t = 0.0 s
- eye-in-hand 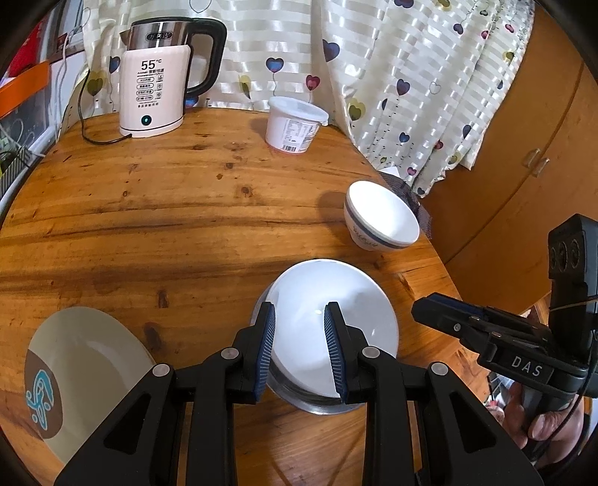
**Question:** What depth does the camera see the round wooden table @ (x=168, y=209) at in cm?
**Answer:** 24.9

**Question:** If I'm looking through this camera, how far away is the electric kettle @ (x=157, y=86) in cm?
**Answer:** 26.4

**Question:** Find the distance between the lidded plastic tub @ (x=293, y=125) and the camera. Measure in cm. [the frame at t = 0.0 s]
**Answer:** 36.0

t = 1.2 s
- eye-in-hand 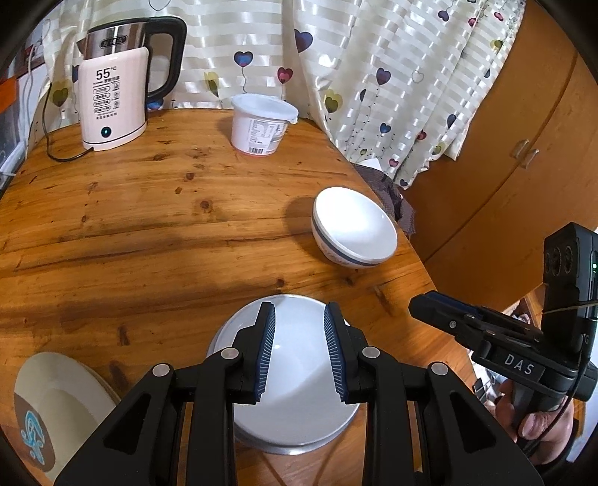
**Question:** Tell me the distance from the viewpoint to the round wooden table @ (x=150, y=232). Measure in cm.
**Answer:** 22.6

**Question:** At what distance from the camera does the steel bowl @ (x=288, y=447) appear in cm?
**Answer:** 10.8

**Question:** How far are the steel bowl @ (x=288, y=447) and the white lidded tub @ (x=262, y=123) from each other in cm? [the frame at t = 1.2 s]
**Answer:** 39.4

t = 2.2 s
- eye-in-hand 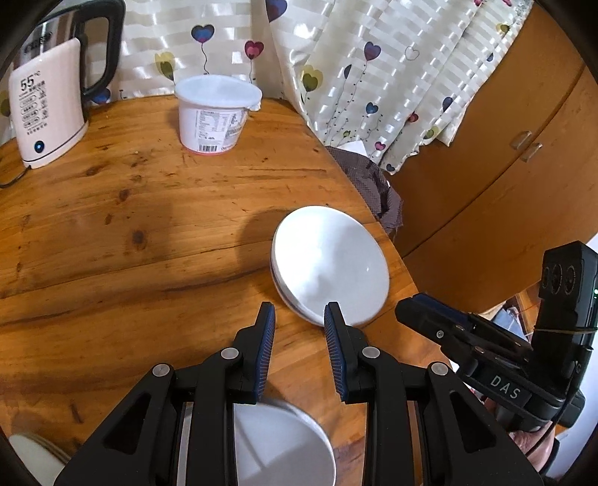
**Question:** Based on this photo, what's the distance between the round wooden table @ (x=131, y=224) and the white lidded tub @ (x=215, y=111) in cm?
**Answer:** 15.7

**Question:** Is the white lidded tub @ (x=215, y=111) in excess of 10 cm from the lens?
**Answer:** yes

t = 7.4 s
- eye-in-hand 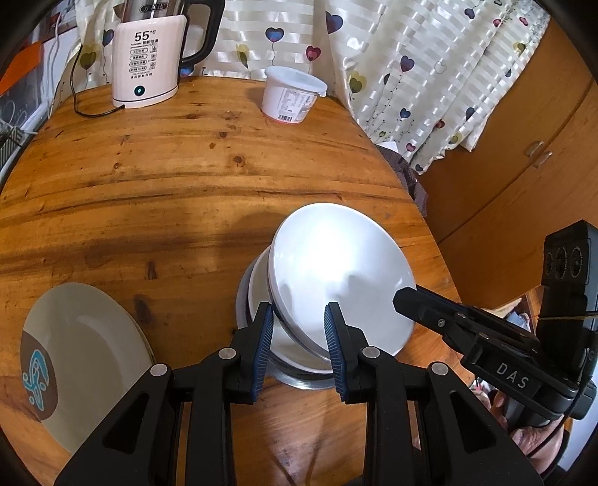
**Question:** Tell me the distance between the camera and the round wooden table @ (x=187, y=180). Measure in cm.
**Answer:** 24.7

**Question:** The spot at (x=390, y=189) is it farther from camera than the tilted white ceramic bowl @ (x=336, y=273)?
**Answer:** yes

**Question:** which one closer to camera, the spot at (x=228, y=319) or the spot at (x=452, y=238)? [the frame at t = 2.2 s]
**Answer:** spot at (x=228, y=319)

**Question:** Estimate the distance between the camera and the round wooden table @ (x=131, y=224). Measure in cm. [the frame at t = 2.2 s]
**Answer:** 19.2

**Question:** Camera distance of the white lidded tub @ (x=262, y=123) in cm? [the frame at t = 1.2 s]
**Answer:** 32.1

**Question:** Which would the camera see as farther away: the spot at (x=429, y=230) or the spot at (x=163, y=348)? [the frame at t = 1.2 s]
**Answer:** spot at (x=429, y=230)

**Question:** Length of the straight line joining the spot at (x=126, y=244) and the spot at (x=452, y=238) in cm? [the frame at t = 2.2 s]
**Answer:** 98.4

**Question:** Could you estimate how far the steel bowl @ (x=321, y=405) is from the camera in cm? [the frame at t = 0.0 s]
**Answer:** 13.8

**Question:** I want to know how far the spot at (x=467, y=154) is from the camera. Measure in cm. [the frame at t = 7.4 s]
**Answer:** 72.6

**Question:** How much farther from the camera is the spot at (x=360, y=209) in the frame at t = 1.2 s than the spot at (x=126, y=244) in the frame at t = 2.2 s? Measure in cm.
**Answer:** 11.7

